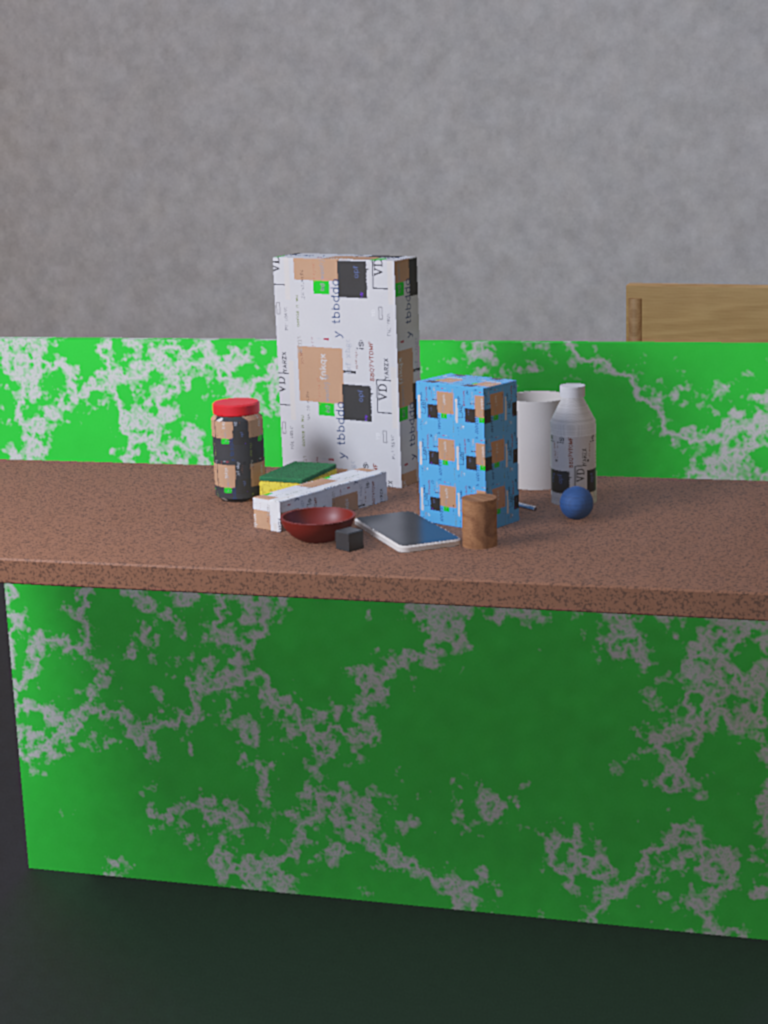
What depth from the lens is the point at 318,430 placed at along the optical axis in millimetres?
2429

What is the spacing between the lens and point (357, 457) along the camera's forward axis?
7.890 ft

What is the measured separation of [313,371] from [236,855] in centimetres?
97.6

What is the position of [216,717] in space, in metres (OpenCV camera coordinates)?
(-0.269, 0.330, 2.978)

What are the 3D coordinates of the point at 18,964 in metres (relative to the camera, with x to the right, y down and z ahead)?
(-0.554, 0.686, 2.807)

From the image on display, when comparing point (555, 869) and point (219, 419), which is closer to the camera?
point (219, 419)

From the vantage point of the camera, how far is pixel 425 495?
2191 millimetres

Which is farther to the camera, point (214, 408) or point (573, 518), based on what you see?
point (214, 408)

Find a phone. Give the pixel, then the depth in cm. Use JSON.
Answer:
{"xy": [407, 532], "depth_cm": 212.0}

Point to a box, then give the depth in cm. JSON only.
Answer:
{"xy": [322, 494], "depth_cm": 222.1}

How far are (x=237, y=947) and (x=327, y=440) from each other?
87.7cm

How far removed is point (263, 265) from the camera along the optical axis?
563.2 centimetres

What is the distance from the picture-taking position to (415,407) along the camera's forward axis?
7.834 feet

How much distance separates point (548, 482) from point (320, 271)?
0.397 m

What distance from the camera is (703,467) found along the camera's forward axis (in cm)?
265.6

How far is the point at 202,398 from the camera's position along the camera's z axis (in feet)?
9.361

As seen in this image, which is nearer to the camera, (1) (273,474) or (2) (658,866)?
(1) (273,474)

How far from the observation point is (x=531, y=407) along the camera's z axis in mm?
2319

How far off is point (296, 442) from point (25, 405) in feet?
2.205
